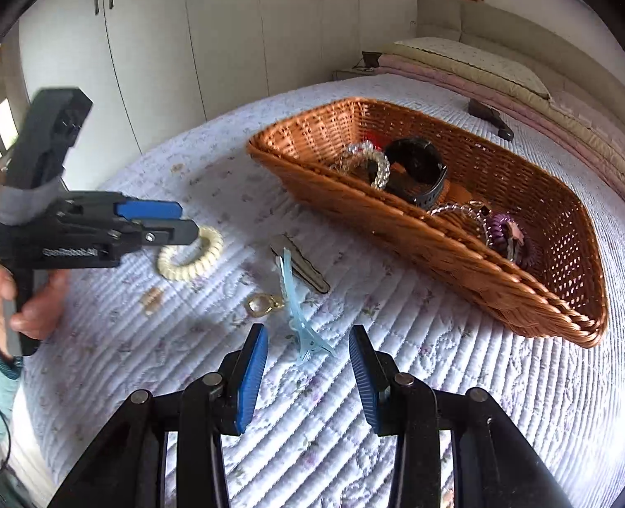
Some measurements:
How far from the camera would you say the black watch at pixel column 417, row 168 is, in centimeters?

19.5 cm or so.

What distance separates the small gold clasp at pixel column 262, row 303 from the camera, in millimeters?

159 mm, roughly.

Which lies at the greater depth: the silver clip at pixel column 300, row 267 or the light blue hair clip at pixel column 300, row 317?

It would be the silver clip.

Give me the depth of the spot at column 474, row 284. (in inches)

About 5.0 in.

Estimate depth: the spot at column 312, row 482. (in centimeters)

8.8 cm.

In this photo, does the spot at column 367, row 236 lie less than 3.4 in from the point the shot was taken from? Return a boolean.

false

